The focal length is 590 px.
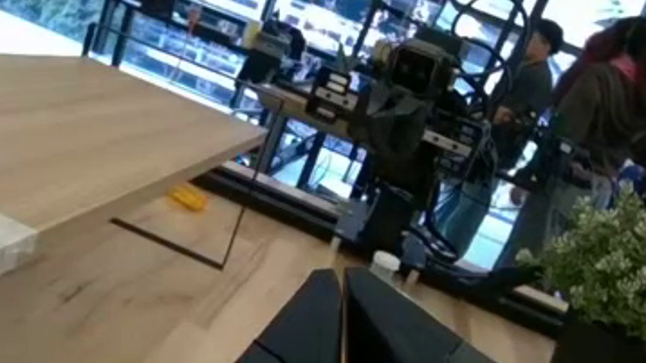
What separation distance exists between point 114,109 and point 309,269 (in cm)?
32.9

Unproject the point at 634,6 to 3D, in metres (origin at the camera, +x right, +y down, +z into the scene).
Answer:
(2.212, -1.249, 4.321)

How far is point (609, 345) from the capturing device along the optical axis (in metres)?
0.60

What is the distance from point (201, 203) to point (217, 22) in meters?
3.58

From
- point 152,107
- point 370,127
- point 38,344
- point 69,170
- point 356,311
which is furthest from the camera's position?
point 370,127

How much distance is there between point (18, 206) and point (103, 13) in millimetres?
4179

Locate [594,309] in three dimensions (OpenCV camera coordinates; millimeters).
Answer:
(257, 122, 569)

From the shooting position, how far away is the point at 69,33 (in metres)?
3.98

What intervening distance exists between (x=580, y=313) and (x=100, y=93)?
48.9 centimetres

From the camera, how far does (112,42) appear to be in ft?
13.17

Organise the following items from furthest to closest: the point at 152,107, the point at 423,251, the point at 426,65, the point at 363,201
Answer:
the point at 363,201 → the point at 423,251 → the point at 426,65 → the point at 152,107

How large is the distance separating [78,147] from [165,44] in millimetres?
3983

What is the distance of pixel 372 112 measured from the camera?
57.0 cm

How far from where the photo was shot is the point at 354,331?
0.09m

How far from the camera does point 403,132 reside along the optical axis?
0.59 meters

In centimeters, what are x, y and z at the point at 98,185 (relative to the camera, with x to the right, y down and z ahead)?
(-10.6, 0.2, 26.8)

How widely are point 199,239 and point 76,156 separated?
345mm

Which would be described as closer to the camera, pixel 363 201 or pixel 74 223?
pixel 74 223

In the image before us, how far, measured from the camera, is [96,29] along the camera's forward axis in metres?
3.99

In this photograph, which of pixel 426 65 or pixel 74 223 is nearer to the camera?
pixel 74 223

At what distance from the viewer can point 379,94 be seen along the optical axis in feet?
1.96

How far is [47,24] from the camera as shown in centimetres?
396.6

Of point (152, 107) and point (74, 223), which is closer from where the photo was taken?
point (74, 223)
